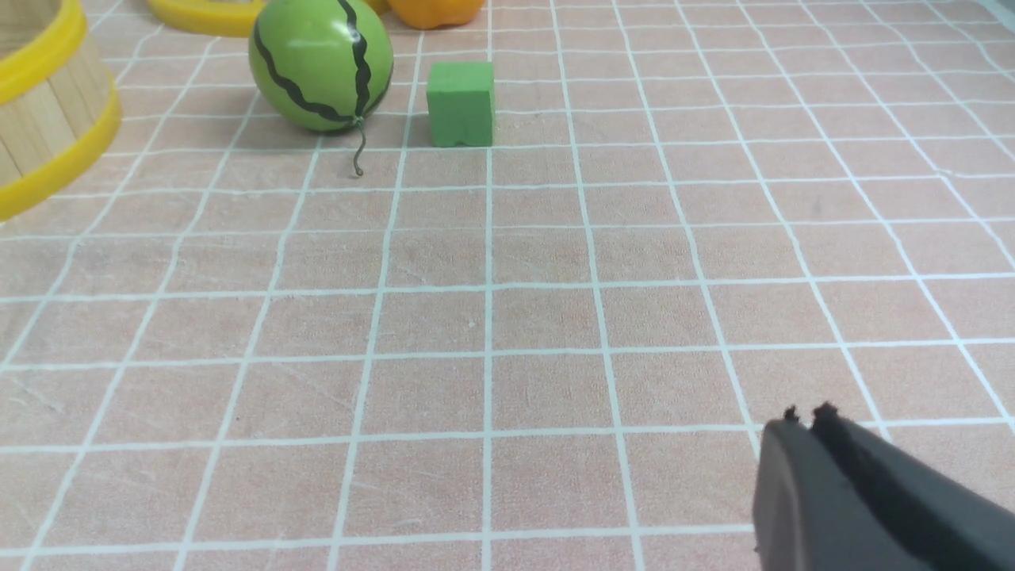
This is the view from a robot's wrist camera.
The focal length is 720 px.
Input: Is the green cube at (461, 104) too wide to fit in a gripper that opens to 2 centimetres?
1. No
2. Yes
Output: 2. Yes
Input: Which way sideways should the green striped ball at (321, 63) move so that it sits halfway across the photo horizontally?
1. right
2. left
Output: 1. right
Input: Measured from the camera's view, what's the offset of the green striped ball at (321, 63) from the green cube at (461, 104) in left/right, up/down and forward/back?
1. 7.1 centimetres to the left / 1.6 centimetres up / 2.0 centimetres back
2. 7.1 centimetres to the right / 1.6 centimetres up / 2.0 centimetres back
Output: 1. 7.1 centimetres to the left / 1.6 centimetres up / 2.0 centimetres back
